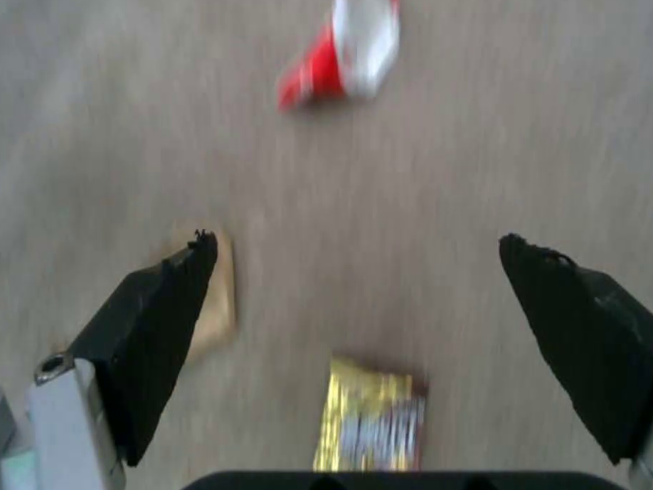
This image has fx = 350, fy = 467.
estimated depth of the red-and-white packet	14 inches.
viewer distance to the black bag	No black bag in view.
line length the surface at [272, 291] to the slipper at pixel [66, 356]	No slipper in view.
